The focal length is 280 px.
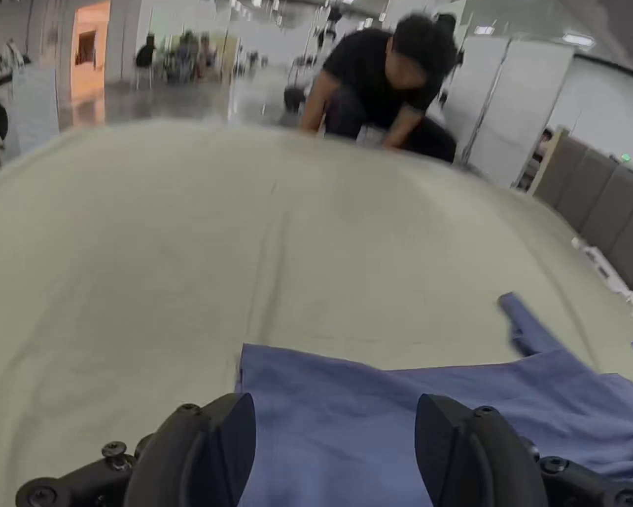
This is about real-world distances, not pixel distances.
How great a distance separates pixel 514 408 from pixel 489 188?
0.92 meters

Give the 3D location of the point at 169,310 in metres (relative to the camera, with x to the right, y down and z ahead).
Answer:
(-0.136, 0.050, 0.234)

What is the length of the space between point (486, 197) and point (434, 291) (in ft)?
2.10

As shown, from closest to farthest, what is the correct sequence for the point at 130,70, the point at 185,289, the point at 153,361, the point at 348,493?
the point at 348,493
the point at 153,361
the point at 185,289
the point at 130,70

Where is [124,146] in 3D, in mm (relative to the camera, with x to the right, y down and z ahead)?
(-452, -258, 535)

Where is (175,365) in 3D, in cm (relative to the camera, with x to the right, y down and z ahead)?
(-11.4, 8.6, 19.4)

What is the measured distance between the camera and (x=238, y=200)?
41.7 centimetres

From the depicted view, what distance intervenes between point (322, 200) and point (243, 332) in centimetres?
29.5

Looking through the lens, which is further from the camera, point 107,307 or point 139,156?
point 139,156

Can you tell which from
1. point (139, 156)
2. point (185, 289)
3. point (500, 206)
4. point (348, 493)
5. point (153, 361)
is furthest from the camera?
point (500, 206)

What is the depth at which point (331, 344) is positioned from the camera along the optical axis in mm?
243

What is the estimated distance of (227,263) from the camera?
300 mm

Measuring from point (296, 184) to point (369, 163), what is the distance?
303 millimetres

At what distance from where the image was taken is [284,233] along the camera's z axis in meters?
0.37

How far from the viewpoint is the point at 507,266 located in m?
0.45

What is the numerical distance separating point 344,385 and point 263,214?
26.9cm

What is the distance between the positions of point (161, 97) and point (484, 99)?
4.58m

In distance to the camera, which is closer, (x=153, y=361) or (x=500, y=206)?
(x=153, y=361)

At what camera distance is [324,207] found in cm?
45.0

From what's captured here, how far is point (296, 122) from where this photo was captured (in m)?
3.06

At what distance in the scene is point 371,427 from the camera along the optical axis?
0.18m

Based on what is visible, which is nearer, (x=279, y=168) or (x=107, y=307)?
(x=107, y=307)

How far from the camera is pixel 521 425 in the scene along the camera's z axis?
0.19 metres
